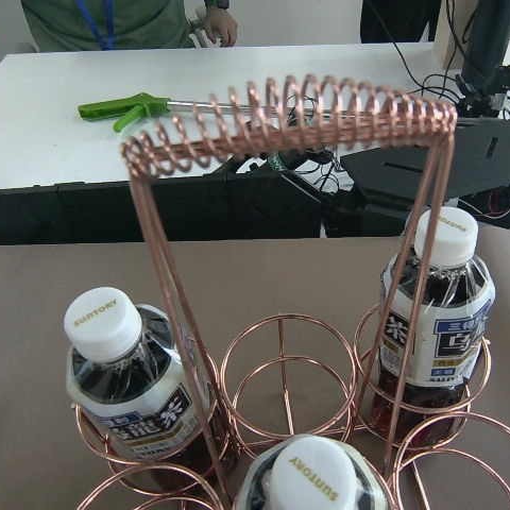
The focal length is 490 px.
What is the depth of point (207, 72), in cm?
101.7
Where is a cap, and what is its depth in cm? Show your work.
Pixel: (102, 321)
Endpoints: (83, 293), (122, 355)
Size in the image = sqrt((122 - 83)^2 + (355 - 293)^2) = 73 px
True size: about 3.4 cm
Distance from the camera = focal length * true size / size in the image = 490 * 3.4 / 73 = 22.8 cm
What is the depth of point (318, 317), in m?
0.480
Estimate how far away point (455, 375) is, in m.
0.304
